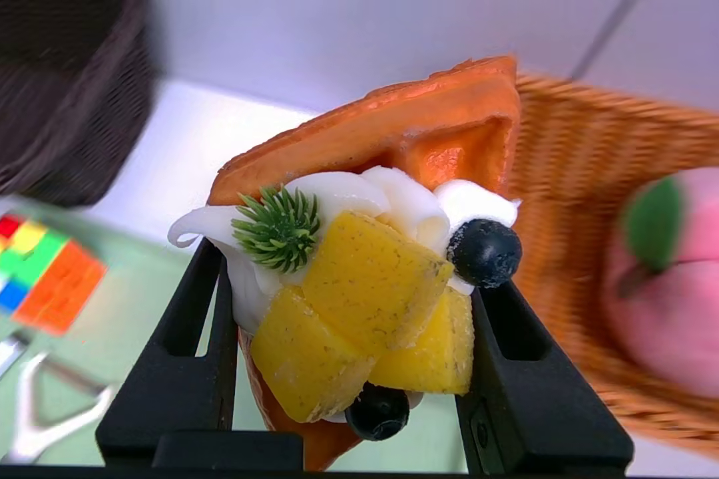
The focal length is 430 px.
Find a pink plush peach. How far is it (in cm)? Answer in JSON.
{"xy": [663, 261], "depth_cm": 22.6}
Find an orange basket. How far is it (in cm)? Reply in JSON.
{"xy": [606, 140], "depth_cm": 28.0}
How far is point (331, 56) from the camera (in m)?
0.327
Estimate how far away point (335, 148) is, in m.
0.106
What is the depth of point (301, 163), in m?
0.107
